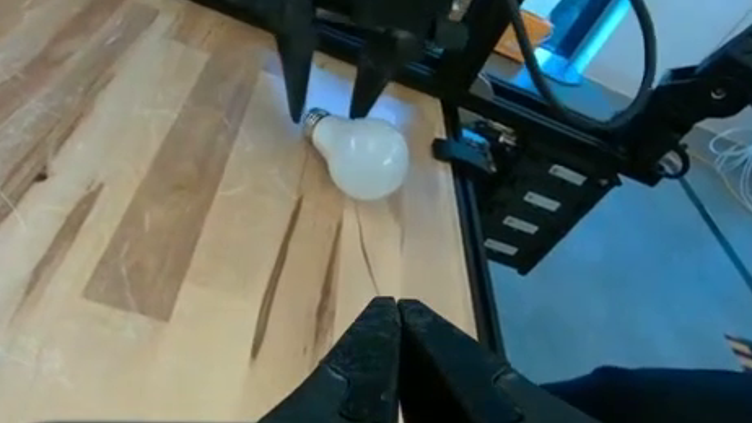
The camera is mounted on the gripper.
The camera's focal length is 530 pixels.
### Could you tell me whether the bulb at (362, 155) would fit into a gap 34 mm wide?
no

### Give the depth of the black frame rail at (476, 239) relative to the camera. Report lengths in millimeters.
Depth: 442 mm.

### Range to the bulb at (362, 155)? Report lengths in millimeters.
Estimated at 399 mm.

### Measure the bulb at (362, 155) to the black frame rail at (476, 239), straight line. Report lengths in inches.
Estimated: 4.9 in.

